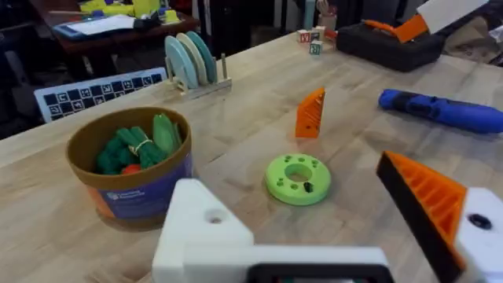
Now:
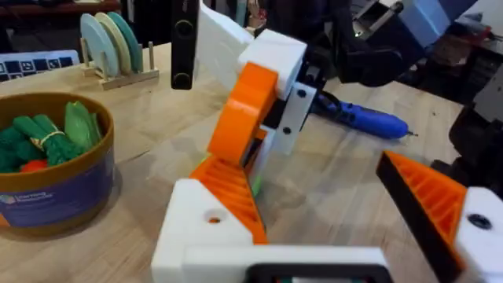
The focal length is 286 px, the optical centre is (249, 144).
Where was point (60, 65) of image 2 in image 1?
[152, 82]
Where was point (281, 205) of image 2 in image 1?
[352, 207]
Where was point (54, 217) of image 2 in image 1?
[147, 211]
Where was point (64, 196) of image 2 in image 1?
[153, 194]
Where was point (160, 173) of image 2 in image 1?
[233, 174]
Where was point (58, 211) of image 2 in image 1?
[149, 207]
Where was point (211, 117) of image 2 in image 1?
[279, 120]
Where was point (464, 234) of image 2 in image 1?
on the gripper
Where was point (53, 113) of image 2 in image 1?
[144, 125]
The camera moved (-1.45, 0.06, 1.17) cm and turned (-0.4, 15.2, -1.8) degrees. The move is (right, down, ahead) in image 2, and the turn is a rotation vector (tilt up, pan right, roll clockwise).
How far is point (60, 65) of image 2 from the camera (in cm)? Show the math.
Match in image 1: (152, 82)
Lens distortion: small
With the camera's turn undone = (152, 82) rotated by (0.4, -15.2, 1.8) degrees = (59, 66)
Disparity in x = 59 − 60 = -1 px, too small to triangulate
Depth ≈ 136.2 cm
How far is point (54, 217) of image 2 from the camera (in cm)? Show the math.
Match in image 1: (147, 211)
Lens distortion: small
With the camera's turn undone = (147, 211) rotated by (0.4, -15.2, 1.8) degrees = (48, 214)
Disparity in x = 48 − 54 = -6 px, too small to triangulate
Depth ≈ 27.0 cm
